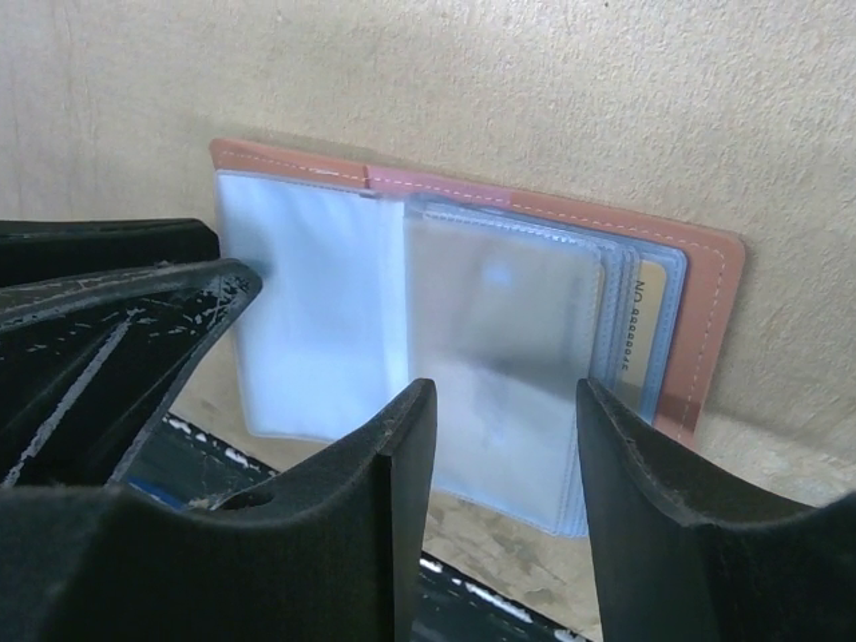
**Question:** How far are the pincers' tips from the gold credit card @ (649, 286) in centimeters? Tell me briefly.
**Answer:** The gold credit card @ (649, 286) is 4.4 cm away.

